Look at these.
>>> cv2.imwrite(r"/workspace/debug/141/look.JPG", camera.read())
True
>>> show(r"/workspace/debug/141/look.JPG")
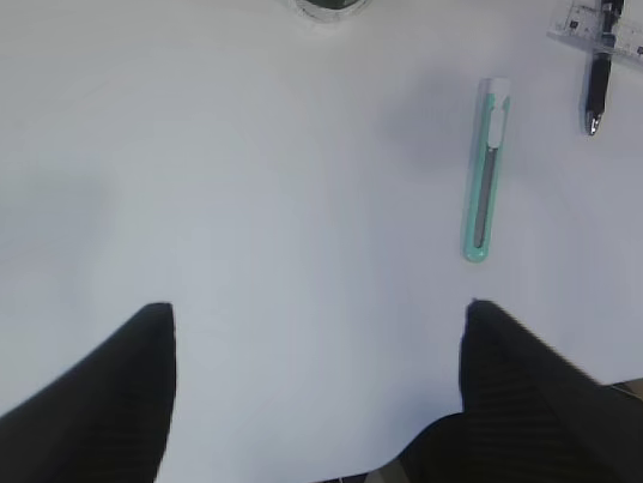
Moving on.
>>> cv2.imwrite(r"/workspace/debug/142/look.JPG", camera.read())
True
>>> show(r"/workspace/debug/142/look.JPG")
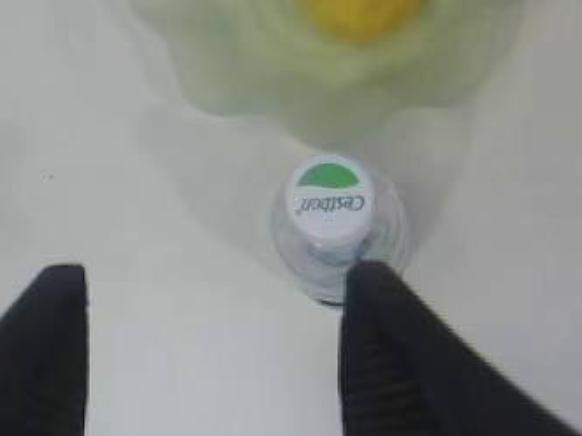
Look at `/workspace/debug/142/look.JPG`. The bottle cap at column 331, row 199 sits 18.7 centimeters from the gripper's fingertips.
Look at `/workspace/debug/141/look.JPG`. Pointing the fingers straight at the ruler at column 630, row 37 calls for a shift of 22.8 centimeters to the right and 2.1 centimeters up.
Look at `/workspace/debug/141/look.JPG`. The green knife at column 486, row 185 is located 30.7 centimeters from the end effector's fingertips.
